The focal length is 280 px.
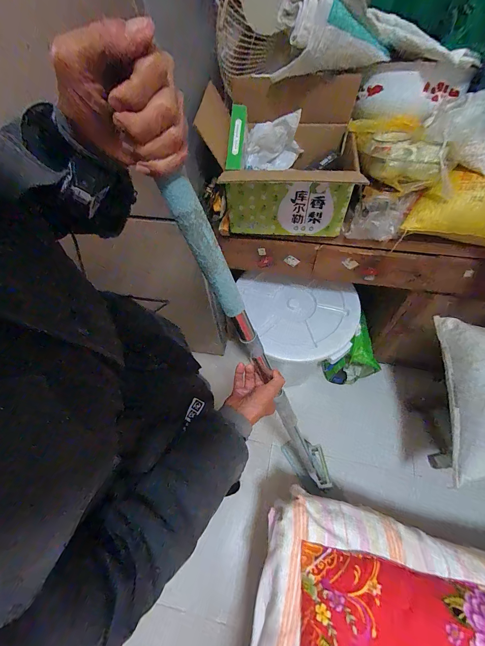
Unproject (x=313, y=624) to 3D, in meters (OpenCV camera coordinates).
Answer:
(0.143, 0.607, 0.568)

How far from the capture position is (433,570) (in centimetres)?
63.5

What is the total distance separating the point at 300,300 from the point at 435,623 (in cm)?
84.8

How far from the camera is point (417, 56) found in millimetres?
606

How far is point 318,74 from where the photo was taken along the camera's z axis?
610mm

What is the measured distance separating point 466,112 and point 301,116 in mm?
358

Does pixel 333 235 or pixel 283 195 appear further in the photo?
pixel 333 235

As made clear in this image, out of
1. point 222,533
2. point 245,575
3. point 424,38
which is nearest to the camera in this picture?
point 424,38

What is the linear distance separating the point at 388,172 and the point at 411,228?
152mm

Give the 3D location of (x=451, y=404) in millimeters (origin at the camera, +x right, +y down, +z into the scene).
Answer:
(646, 252, 874)

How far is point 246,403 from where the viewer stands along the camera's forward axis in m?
0.475

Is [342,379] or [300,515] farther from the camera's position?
[342,379]

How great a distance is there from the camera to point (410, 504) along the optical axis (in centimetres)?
113.4

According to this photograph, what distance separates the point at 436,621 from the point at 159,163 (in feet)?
2.896

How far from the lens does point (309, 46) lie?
1.790ft

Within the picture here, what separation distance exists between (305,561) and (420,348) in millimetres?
901

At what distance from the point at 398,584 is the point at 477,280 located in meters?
0.794

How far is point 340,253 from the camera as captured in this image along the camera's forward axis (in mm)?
845

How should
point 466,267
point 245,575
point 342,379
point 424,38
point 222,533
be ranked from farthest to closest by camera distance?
point 342,379
point 222,533
point 245,575
point 466,267
point 424,38

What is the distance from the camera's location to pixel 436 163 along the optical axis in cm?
63.9

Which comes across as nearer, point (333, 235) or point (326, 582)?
point (326, 582)

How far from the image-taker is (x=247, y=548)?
1.099 m

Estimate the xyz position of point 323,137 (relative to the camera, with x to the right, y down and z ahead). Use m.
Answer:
(0.217, -0.495, 0.753)
